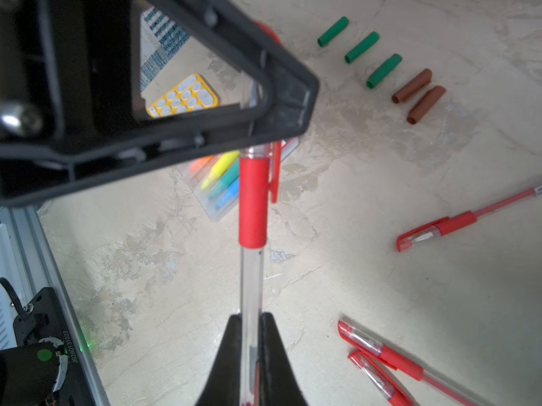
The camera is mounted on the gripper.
| the spot at x=509, y=15 range from camera | 0.272 meters. |
| lens-to-spot at x=276, y=142 distance | 0.079 meters. |
| the spot at x=509, y=15–the spot at x=162, y=300 distance | 0.492 meters. |
| range the spot at x=450, y=353 to the spot at x=210, y=278 | 0.225 meters. |
